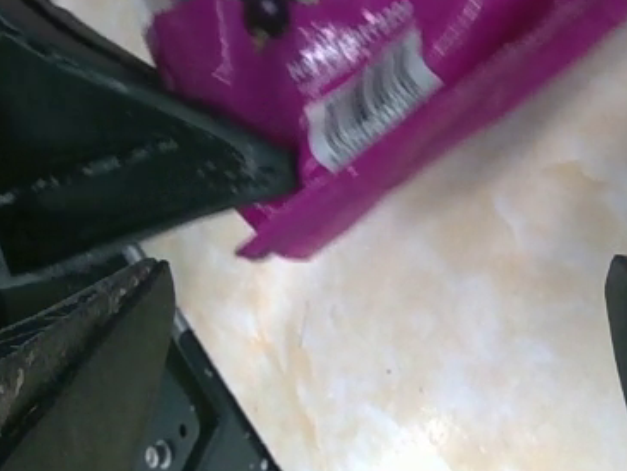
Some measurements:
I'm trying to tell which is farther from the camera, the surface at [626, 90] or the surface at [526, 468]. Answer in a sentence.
From the camera's viewpoint, the farther of the surface at [626, 90] and the surface at [526, 468] is the surface at [526, 468].
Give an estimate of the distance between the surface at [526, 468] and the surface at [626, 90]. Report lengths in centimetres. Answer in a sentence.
A string stretched from the surface at [526, 468] to the surface at [626, 90] would measure 12.0 cm.
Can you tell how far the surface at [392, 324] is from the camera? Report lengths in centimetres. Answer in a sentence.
The surface at [392, 324] sits 27.4 cm from the camera.
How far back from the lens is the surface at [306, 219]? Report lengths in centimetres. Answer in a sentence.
In this image, the depth of the surface at [306, 219] is roughly 21.2 cm.
